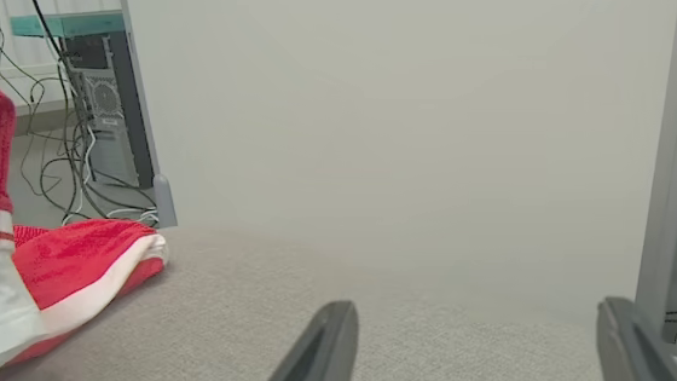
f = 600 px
<question>In terms of distance to the camera, which is greater: point (331, 12) or point (69, 275)?</question>
<answer>point (331, 12)</answer>
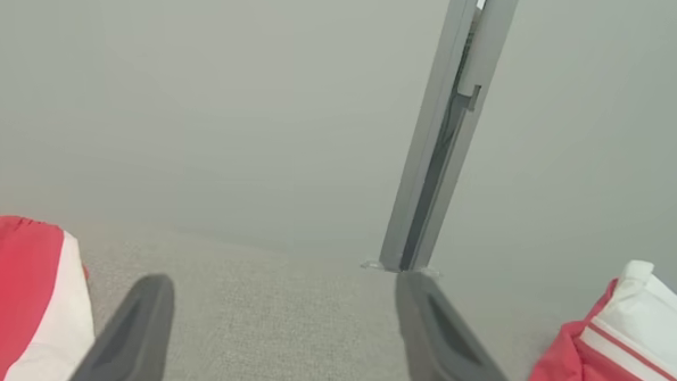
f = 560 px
<question>In terms of distance to the camera, which is greater: point (126, 51) or point (124, 271)?</question>
<answer>point (126, 51)</answer>
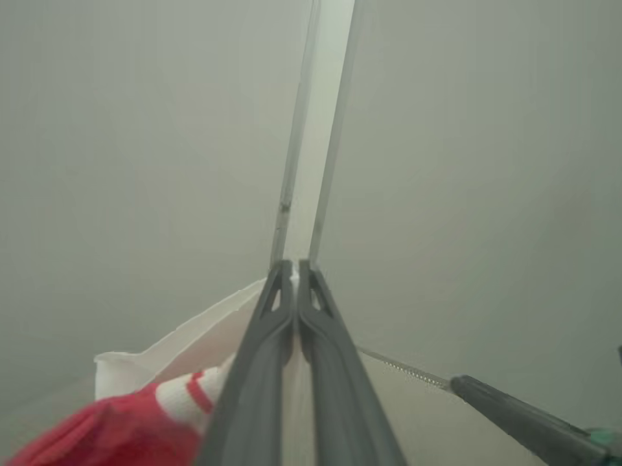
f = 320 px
<question>In terms of distance to the camera, which is greater: point (0, 200) or point (169, 147)?</question>
<answer>point (169, 147)</answer>
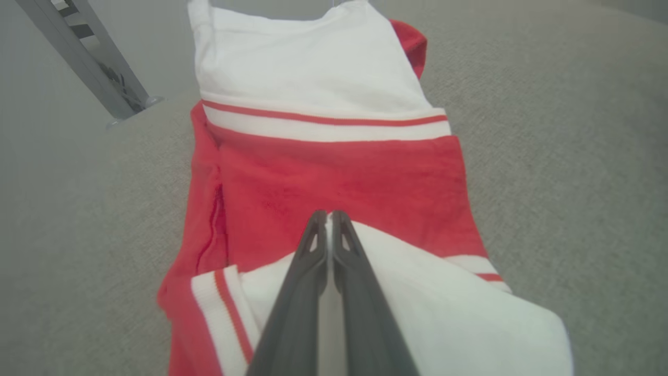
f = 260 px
<question>In terms of distance to the camera, which is greater: point (148, 46) or point (565, 147)?</question>
<answer>point (148, 46)</answer>
